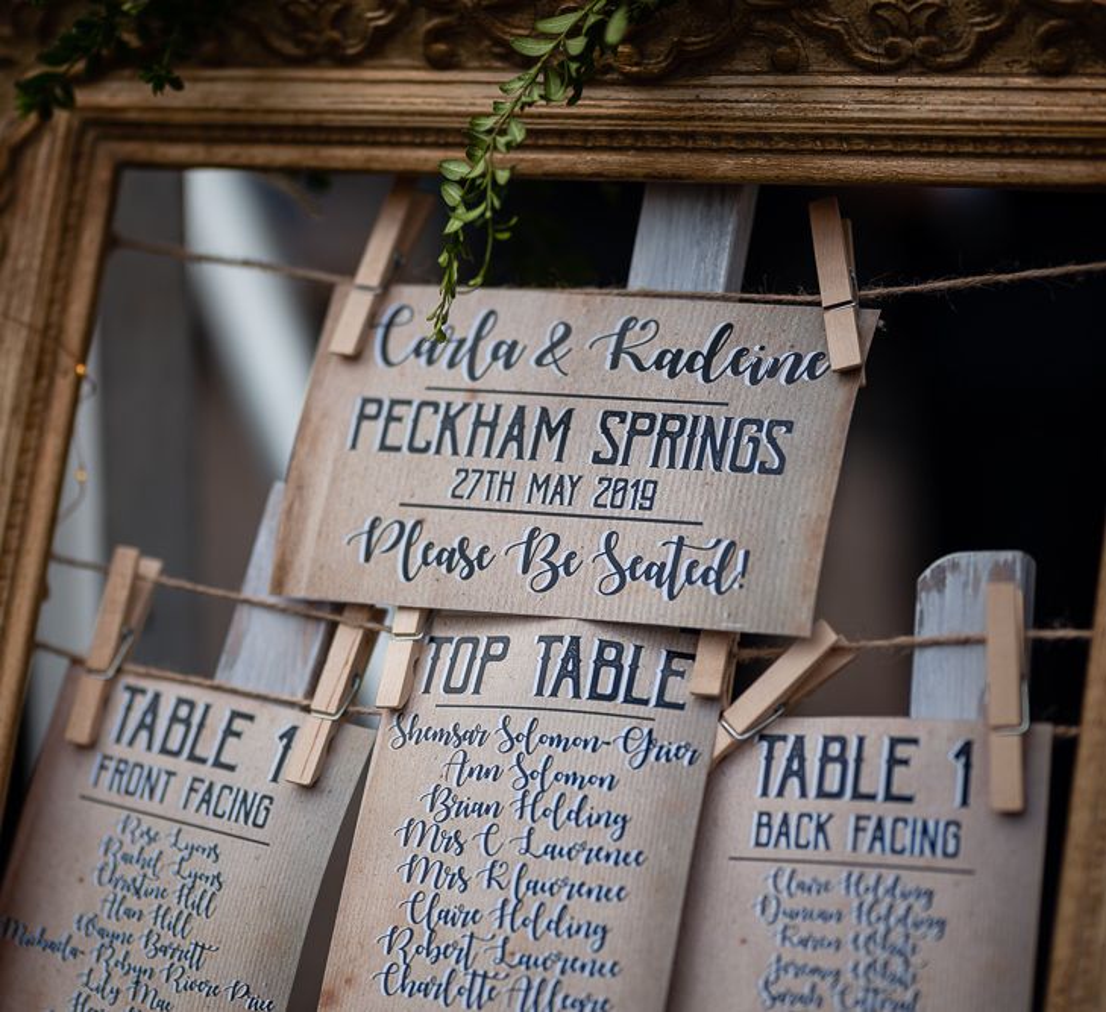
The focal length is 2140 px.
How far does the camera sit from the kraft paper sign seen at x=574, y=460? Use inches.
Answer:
Estimated at 28.5 inches.
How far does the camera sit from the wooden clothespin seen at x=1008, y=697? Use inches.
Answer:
Estimated at 26.3 inches.
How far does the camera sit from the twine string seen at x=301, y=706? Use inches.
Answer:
Estimated at 29.4 inches.
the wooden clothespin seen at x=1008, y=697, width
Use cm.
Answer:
Roughly 1.1 centimetres.
